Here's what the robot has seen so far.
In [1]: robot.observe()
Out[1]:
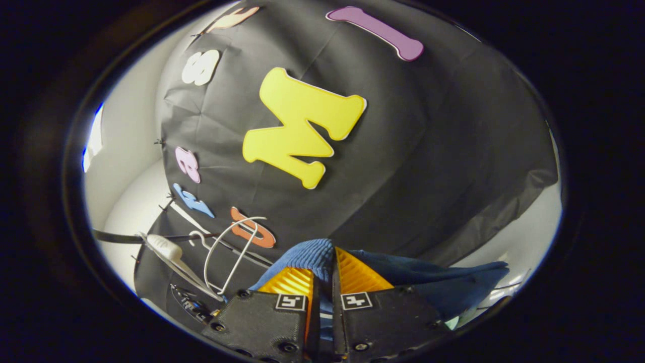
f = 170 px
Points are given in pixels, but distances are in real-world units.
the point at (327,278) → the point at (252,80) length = 54.8 cm.
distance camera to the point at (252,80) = 35.3 cm.
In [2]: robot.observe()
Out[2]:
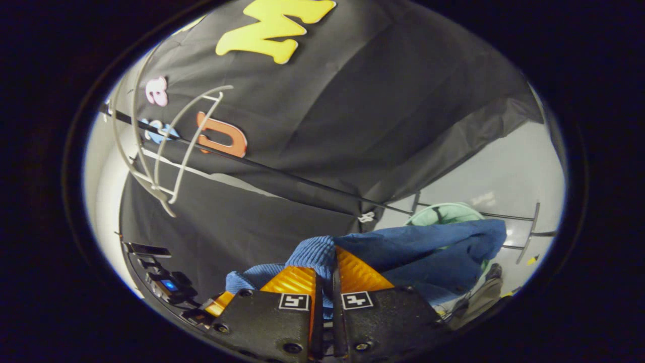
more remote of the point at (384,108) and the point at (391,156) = The point at (391,156).
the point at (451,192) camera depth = 78.3 cm.
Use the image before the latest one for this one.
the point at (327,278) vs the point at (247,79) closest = The point at (327,278).
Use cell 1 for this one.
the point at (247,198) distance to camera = 61.1 cm.
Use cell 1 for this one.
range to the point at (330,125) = 40.1 cm.
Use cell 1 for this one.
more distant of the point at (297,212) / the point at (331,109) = The point at (297,212).
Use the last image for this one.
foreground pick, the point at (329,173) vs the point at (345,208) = The point at (329,173).
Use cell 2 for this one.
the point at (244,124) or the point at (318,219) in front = The point at (244,124).
